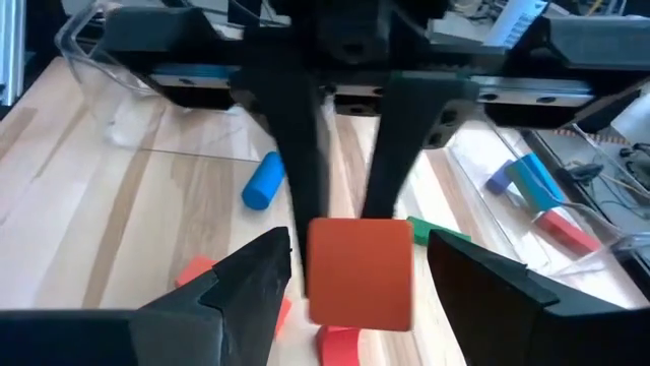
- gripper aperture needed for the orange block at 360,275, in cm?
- That'd be about 2.9 cm.
